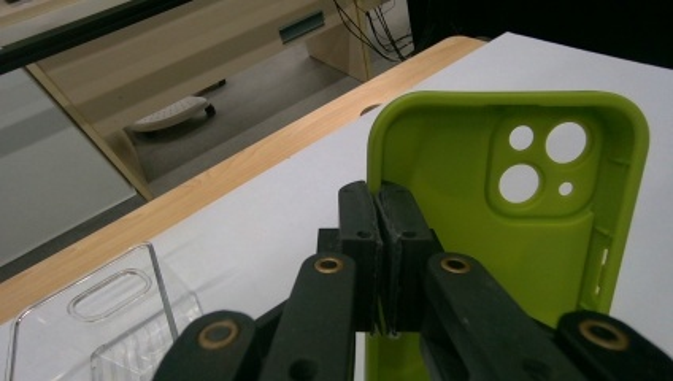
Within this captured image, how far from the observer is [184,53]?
1277 mm

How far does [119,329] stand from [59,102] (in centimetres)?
117.3

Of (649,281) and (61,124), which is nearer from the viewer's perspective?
(649,281)

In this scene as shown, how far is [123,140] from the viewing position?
1.644m

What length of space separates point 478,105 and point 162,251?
358mm

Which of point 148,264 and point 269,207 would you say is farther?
point 269,207

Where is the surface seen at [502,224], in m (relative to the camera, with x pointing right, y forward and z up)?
(0.050, 0.103, -0.011)

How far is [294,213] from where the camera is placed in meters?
0.358

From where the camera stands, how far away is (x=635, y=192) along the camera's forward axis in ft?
0.296

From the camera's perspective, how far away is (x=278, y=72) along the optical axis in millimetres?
2080

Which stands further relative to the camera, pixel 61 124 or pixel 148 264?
pixel 61 124

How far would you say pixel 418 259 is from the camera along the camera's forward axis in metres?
0.074

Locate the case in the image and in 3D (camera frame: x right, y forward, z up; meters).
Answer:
[508,215], at (0.052, 0.103, -0.008)

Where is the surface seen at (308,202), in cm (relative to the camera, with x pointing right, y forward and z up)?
(-2.9, 36.5, -1.4)

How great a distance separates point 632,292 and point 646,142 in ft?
0.705

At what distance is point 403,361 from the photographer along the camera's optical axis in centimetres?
11.7

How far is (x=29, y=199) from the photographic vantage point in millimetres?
1200

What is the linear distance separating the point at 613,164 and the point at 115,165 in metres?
1.543
